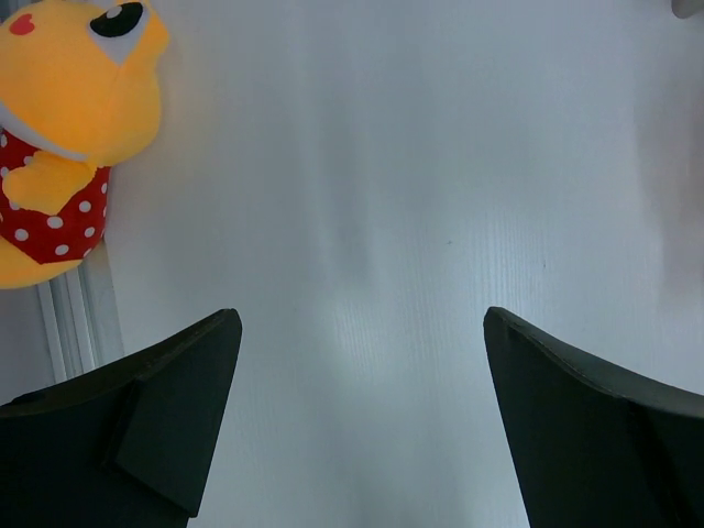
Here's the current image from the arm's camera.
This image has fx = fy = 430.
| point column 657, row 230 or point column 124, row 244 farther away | point column 657, row 230 |
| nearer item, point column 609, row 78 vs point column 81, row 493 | point column 81, row 493 |
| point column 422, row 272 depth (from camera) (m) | 0.353 |
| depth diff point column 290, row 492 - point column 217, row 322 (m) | 0.226 |
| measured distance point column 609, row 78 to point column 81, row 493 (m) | 0.434 |
